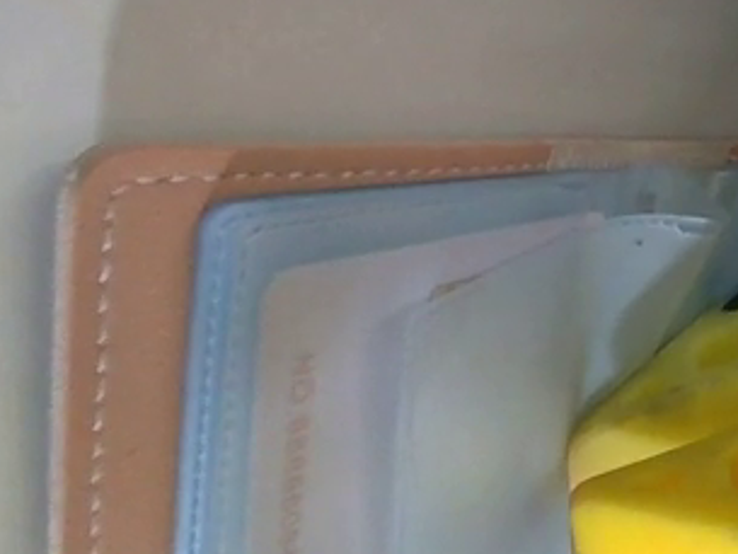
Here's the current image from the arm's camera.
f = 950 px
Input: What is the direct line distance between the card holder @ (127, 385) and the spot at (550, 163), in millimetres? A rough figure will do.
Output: ~59 millimetres
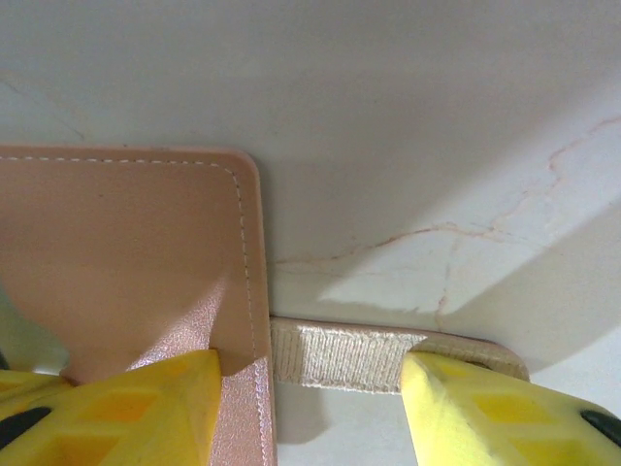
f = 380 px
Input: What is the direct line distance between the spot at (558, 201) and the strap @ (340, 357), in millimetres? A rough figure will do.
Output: ~58 millimetres
